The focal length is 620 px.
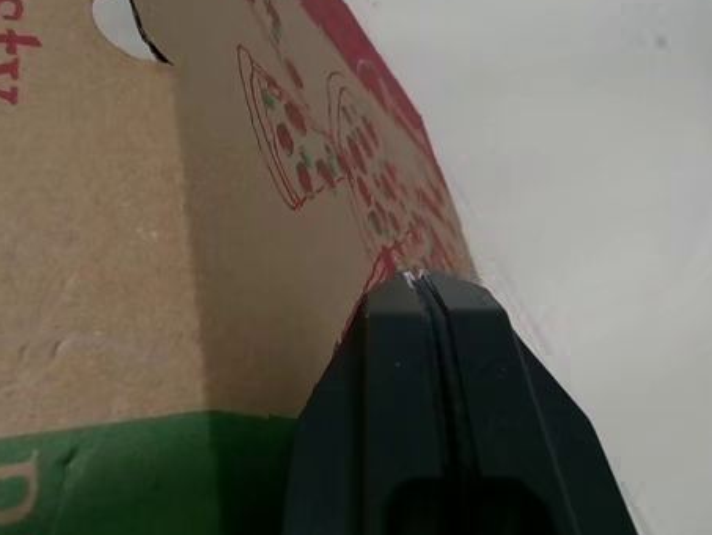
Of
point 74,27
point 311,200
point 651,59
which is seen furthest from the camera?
point 651,59

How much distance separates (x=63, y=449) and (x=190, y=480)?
0.54 inches

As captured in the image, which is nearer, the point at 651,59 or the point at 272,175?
the point at 272,175

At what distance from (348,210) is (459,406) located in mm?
90

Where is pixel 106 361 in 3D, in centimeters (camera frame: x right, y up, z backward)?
(-2.8, -1.0, -7.0)

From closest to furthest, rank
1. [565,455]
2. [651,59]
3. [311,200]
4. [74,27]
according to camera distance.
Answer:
[565,455], [74,27], [311,200], [651,59]

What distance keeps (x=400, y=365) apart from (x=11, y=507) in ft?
0.137

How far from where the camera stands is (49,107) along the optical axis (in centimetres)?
8.1

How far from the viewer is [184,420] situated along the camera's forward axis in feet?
0.225

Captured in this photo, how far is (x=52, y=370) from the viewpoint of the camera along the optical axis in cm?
6.9

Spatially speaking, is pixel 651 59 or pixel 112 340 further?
pixel 651 59

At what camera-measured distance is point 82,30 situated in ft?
0.290

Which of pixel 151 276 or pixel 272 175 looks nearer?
pixel 151 276

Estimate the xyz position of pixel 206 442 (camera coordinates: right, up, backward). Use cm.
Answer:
(-1.6, -1.9, -6.9)

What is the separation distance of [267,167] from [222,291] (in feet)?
0.119

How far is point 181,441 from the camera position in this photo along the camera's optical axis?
0.068 metres

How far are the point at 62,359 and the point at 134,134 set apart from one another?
3.1 centimetres

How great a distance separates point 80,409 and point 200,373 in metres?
0.013

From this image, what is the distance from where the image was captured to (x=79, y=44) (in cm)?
8.7

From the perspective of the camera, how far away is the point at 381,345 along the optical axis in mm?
70

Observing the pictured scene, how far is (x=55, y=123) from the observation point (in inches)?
3.17

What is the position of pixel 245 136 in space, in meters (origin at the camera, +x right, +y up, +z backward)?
(-0.019, 0.023, -0.105)

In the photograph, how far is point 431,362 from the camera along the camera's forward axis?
0.227 ft
